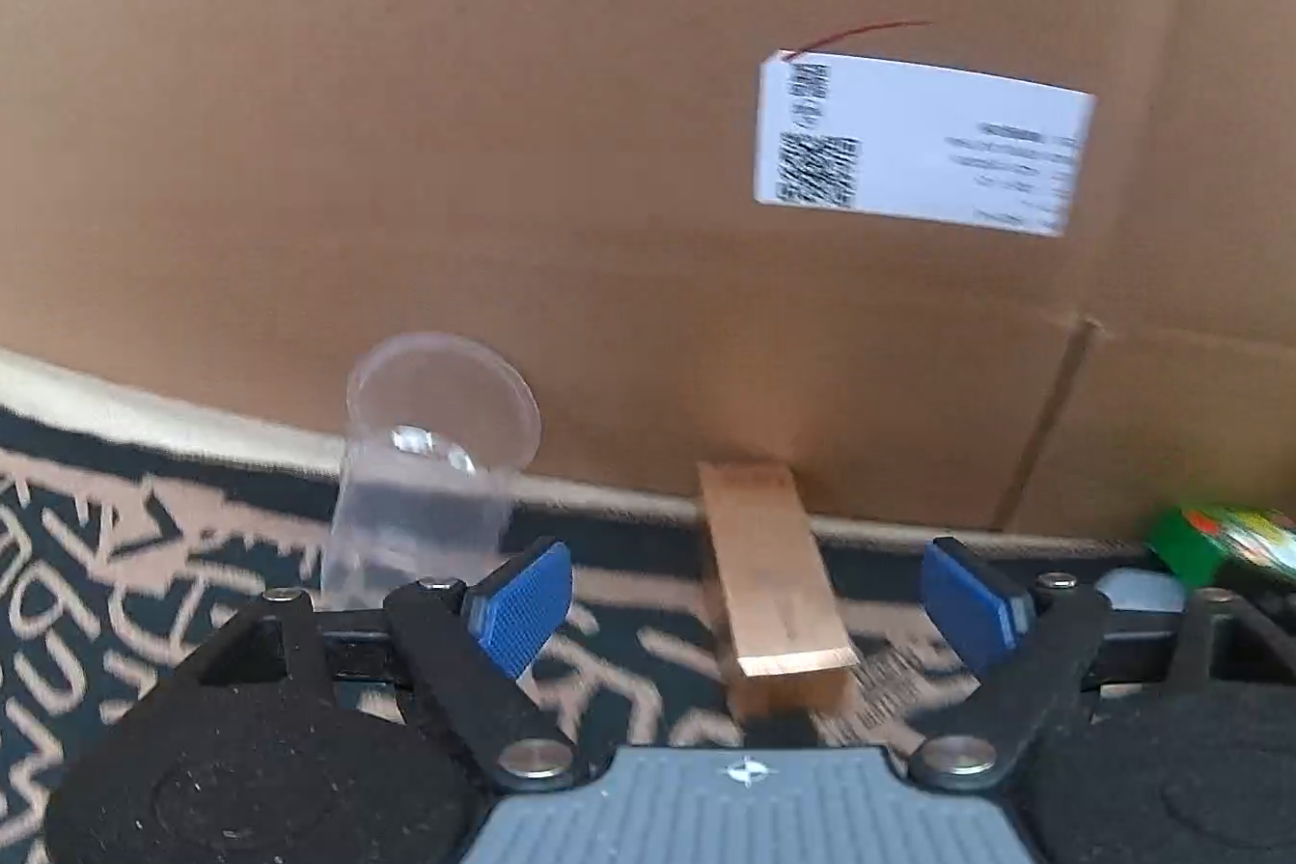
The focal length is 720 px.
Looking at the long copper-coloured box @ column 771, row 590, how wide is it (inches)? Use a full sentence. To grasp the long copper-coloured box @ column 771, row 590, the gripper must open about 1.2 inches.
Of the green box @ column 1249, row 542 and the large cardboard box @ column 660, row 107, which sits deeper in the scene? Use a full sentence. Of the green box @ column 1249, row 542 and the large cardboard box @ column 660, row 107, the camera is farther from the green box.
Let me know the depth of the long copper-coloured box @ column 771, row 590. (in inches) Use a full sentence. The depth of the long copper-coloured box @ column 771, row 590 is 7.5 inches.
